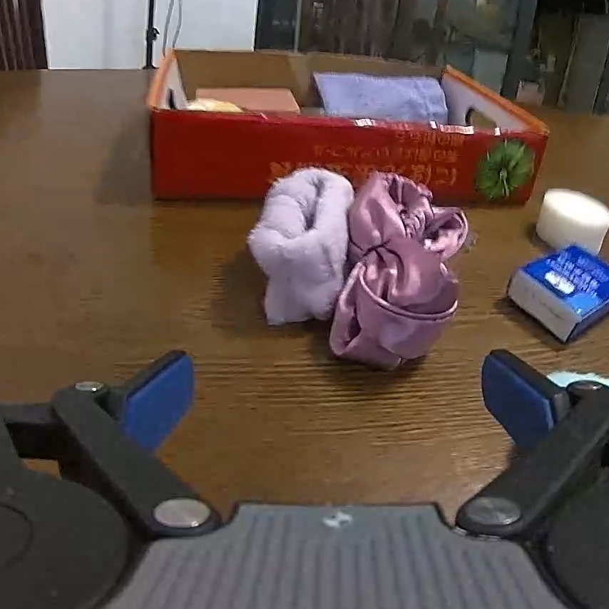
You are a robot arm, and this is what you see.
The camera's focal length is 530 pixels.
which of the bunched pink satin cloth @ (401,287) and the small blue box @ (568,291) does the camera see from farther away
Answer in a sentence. Between the bunched pink satin cloth @ (401,287) and the small blue box @ (568,291), the one lying at greater depth is the small blue box.
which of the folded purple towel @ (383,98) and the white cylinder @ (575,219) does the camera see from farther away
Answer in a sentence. Between the folded purple towel @ (383,98) and the white cylinder @ (575,219), the one lying at greater depth is the folded purple towel.
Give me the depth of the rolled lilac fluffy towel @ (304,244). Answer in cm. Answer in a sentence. The rolled lilac fluffy towel @ (304,244) appears at a camera distance of 25.8 centimetres.
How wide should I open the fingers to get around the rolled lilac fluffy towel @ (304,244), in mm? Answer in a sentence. To fit around the rolled lilac fluffy towel @ (304,244), the fingers should spread 51 millimetres.
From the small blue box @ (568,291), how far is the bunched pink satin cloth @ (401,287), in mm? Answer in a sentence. The estimated distance from the bunched pink satin cloth @ (401,287) to the small blue box @ (568,291) is 116 millimetres.
